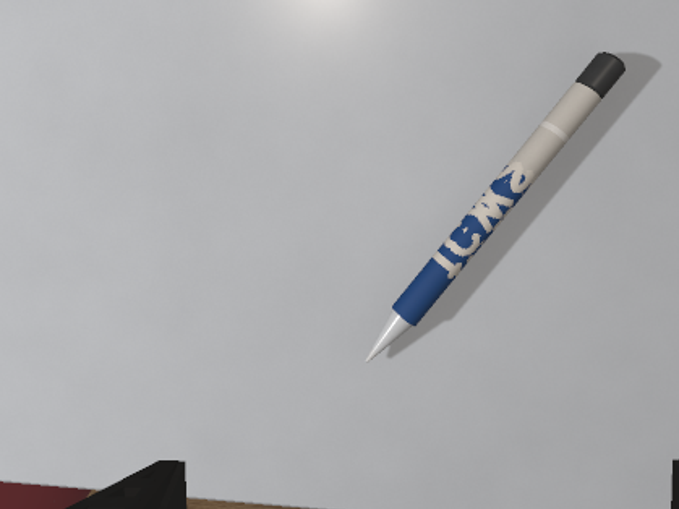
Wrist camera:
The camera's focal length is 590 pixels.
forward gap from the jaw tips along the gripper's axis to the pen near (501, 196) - 9 cm.
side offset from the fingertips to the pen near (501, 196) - 4 cm right.
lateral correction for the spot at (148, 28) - Left.
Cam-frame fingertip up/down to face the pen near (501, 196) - Up.
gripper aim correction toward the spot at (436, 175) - 2 cm right, 5 cm up.
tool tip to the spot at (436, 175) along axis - 10 cm.
